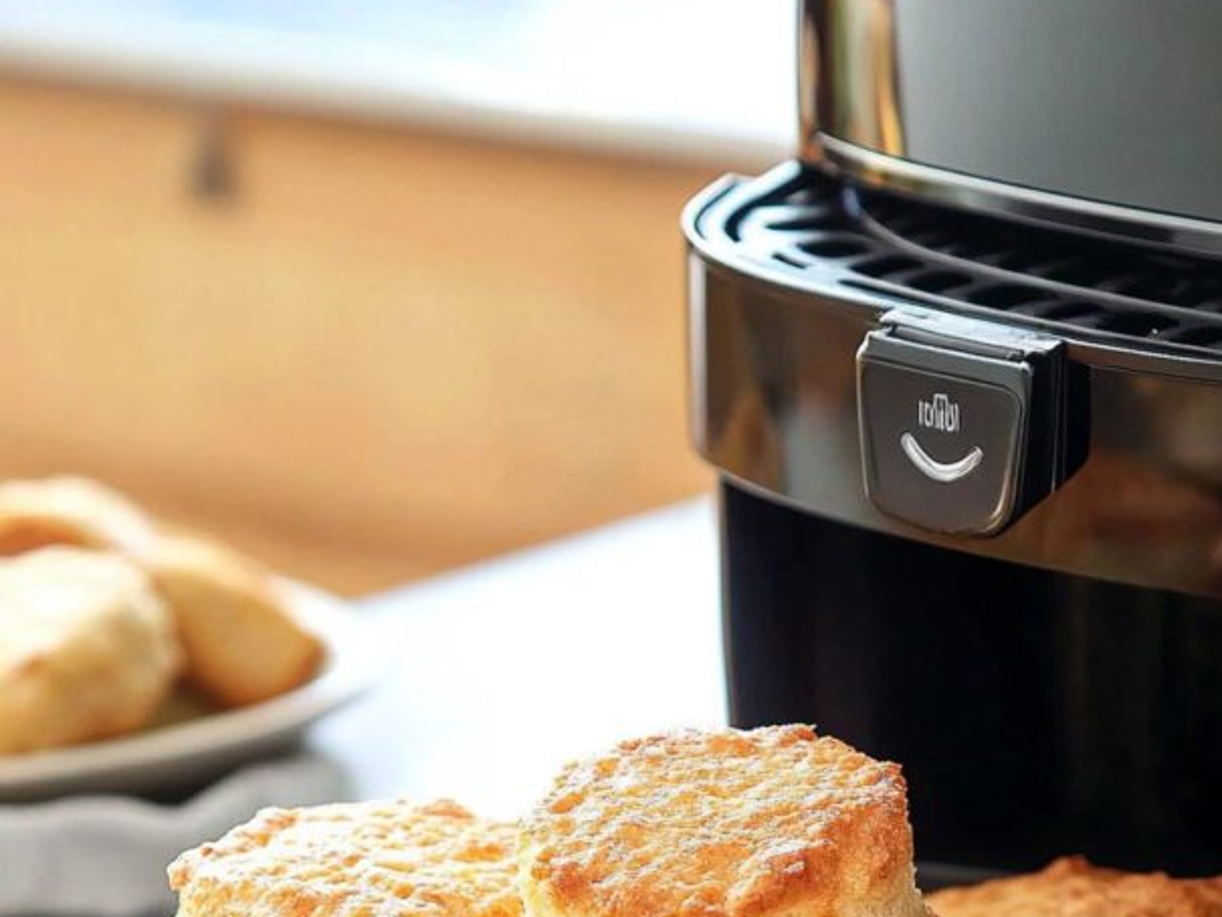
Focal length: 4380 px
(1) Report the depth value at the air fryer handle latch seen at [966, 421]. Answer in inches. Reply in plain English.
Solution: The distance from the camera to the air fryer handle latch seen at [966, 421] is 29.5 in.
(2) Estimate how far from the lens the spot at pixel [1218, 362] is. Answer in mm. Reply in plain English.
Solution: From where the picture was taken, the spot at pixel [1218, 362] is about 727 mm away.
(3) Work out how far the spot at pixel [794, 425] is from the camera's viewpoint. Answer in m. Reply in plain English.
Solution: In this image, the depth of the spot at pixel [794, 425] is roughly 0.798 m.
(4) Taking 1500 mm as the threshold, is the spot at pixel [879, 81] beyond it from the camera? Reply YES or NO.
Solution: NO
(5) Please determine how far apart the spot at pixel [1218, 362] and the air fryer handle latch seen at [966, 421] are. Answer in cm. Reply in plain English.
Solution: The vector from the spot at pixel [1218, 362] to the air fryer handle latch seen at [966, 421] has a length of 4.7 cm.
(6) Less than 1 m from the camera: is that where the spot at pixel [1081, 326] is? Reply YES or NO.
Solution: YES
